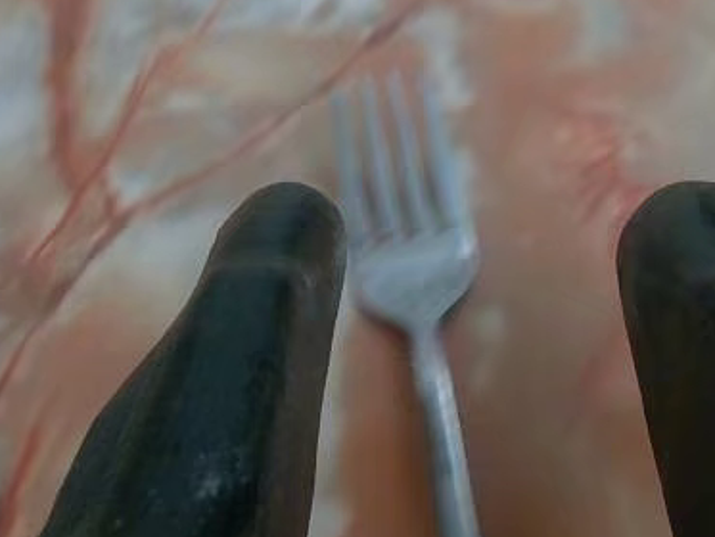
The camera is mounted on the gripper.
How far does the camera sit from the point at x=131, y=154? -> roughly 7.4 in
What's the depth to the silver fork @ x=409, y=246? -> roughly 6.1 in
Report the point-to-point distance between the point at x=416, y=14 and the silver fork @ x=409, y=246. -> roughly 2.9 in
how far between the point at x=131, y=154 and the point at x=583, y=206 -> roughly 4.2 in
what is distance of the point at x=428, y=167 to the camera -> roughly 6.6 in
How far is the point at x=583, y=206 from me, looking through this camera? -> roughly 6.0 in
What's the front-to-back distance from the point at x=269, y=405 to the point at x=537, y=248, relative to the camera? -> roughly 3.3 in
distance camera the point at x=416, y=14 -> roughly 7.8 in
